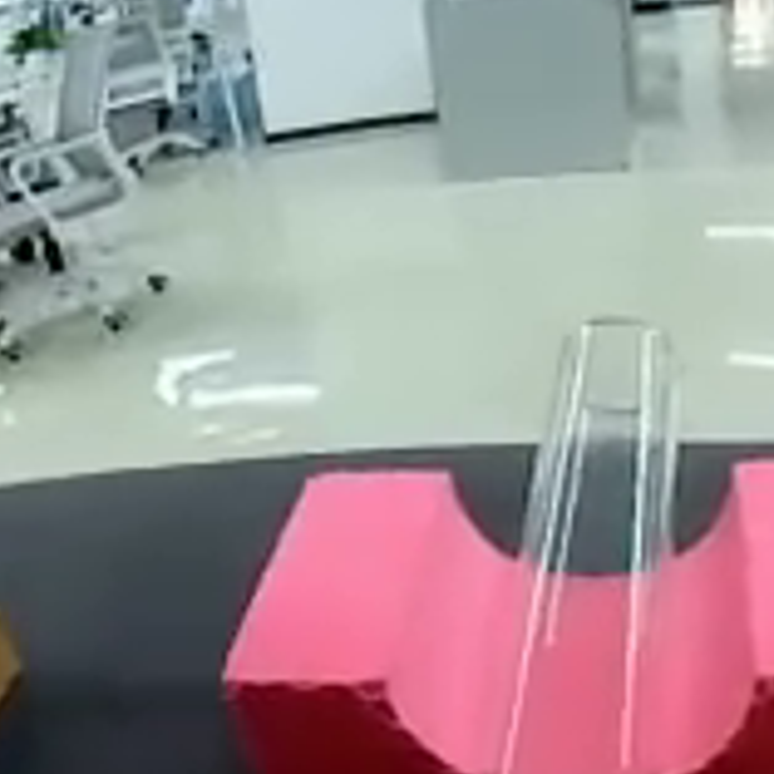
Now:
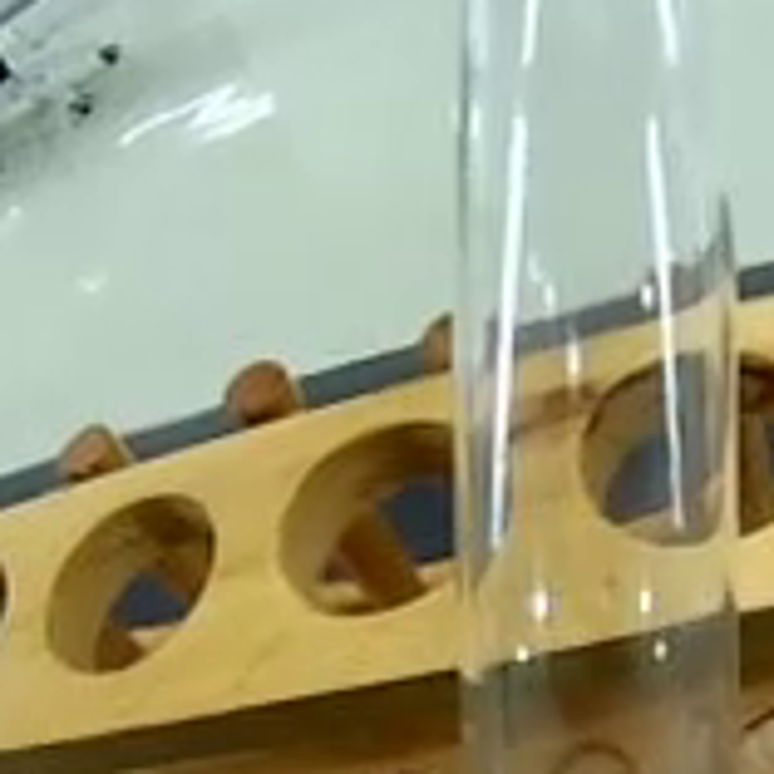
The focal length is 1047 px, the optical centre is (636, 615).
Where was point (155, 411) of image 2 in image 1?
hidden
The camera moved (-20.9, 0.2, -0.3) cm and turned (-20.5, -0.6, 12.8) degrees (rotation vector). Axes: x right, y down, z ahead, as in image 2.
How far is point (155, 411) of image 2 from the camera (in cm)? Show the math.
Match in image 1: hidden, so can't triangulate
Estimated depth ≈ 150.9 cm
